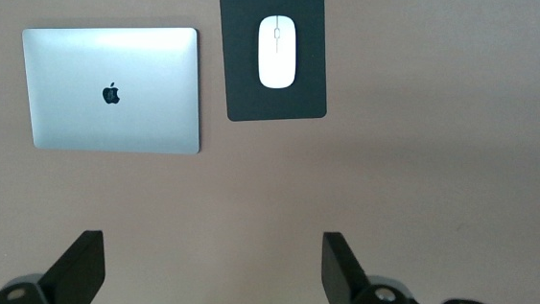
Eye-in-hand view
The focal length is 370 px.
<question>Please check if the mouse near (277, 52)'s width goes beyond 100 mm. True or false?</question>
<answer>False.</answer>
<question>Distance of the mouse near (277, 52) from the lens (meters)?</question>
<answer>0.592 m from the camera.</answer>
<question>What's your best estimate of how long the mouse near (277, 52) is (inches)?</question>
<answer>Maybe 4.5 in.</answer>
